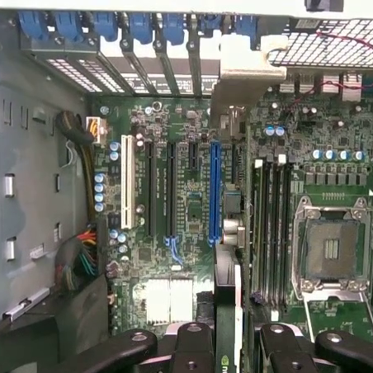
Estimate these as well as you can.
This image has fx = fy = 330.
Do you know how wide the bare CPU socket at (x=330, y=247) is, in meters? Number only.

0.052

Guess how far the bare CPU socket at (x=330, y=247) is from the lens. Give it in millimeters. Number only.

318

